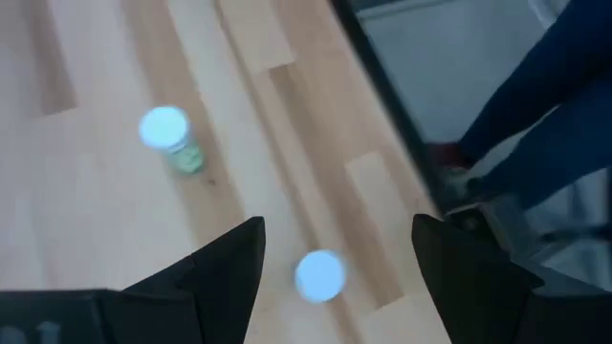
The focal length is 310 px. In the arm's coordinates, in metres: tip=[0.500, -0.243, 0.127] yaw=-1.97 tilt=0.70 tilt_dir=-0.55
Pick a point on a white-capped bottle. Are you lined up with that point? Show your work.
White-capped bottle: pixel (320, 275)
Going straight down, the gripper lands at: (312, 248)
Offset right in the image ~ 0.005 m
Offset up in the image ~ -0.013 m
Image right, in the arm's axes = (cos(yaw), sin(yaw)) = (cos(-1.97), sin(-1.97)) = (-0.389, -0.921)
Image up, in the arm's axes = (-sin(yaw), cos(yaw)) = (0.921, -0.389)
Move = offset right * image right + offset up * image up = 0.005 * (-0.389, -0.921) + (-0.013) * (0.921, -0.389) = (-0.014, 0.000) m
Goal = tip + move = (0.500, -0.243) + (-0.014, 0.000) = (0.486, -0.243) m
Distance to move = sqrt((-0.014)**2 + 0.000**2) = 0.014 m
Lined up (within 0.02 m)? 0.014 < 0.02, so yes
